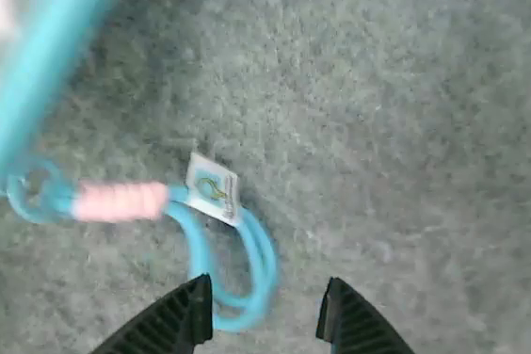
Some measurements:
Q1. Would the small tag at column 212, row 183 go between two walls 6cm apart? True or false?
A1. true

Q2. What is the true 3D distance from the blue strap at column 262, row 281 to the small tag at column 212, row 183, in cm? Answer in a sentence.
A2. The blue strap at column 262, row 281 and the small tag at column 212, row 183 are 6cm apart.

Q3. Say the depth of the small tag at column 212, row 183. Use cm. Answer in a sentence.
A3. The depth of the small tag at column 212, row 183 is 21cm.

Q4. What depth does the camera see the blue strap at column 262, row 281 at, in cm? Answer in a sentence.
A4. From the lens, the blue strap at column 262, row 281 is about 22cm away.

